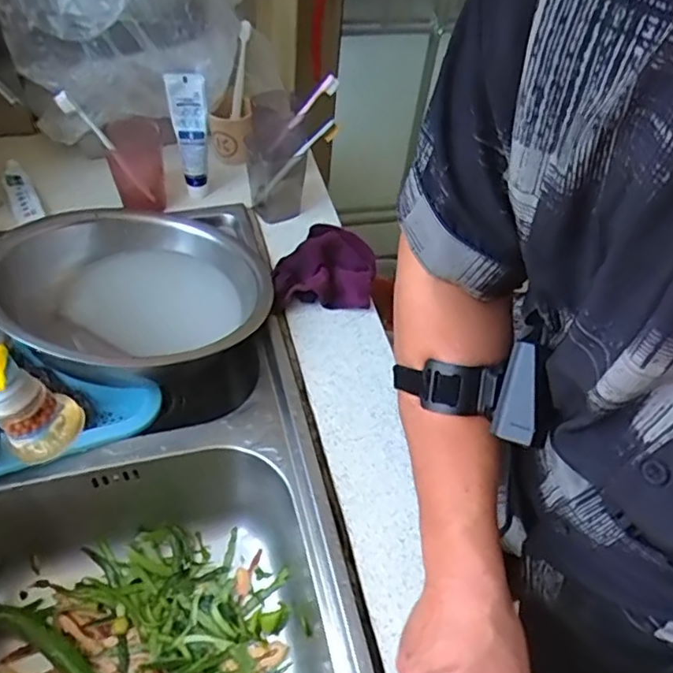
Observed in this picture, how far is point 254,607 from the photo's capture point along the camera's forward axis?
67.2 cm

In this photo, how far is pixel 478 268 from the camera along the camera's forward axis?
1.290 ft

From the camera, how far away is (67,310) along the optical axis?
750 millimetres

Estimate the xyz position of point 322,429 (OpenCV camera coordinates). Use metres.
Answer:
(-0.014, 0.096, 0.616)

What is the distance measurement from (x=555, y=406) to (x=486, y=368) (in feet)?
0.17

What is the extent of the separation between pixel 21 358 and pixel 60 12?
0.42 meters

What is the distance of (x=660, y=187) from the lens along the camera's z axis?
24.8 centimetres

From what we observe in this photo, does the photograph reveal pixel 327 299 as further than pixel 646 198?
Yes

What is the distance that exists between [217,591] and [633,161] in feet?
2.00

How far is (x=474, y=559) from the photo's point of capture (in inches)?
15.97

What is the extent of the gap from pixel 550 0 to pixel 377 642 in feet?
1.53

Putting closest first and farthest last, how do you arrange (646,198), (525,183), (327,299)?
(646,198)
(525,183)
(327,299)

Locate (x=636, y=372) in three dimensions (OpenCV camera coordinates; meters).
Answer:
(0.146, 0.017, 0.289)

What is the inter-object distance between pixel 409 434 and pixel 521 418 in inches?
3.29

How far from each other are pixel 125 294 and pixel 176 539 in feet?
1.09

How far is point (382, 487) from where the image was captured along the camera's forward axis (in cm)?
58.2

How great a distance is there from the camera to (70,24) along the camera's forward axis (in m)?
0.73

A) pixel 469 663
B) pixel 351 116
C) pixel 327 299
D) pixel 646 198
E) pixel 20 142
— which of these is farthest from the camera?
pixel 351 116

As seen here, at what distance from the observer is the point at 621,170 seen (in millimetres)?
268

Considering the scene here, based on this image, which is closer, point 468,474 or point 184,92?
point 468,474

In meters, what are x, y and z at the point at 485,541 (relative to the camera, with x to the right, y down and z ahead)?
(0.103, 0.141, 0.409)

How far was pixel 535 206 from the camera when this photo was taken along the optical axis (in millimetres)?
322

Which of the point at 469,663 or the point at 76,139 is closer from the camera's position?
the point at 469,663
